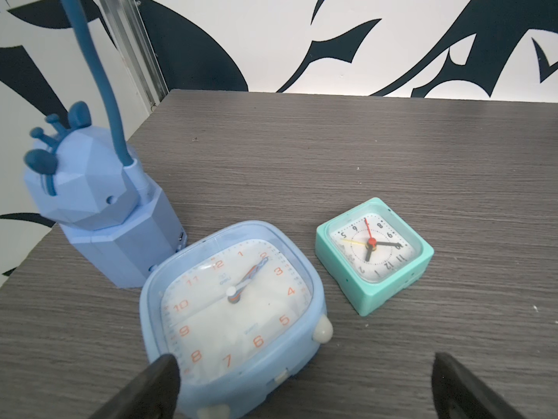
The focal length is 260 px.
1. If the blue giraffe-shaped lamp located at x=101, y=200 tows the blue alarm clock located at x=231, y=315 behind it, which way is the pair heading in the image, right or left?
left
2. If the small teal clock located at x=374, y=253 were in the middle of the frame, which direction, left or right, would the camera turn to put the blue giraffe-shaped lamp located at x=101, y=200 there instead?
left
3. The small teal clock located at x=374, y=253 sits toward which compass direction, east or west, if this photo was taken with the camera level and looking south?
west
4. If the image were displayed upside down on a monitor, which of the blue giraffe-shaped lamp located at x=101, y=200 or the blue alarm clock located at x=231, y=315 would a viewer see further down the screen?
the blue giraffe-shaped lamp
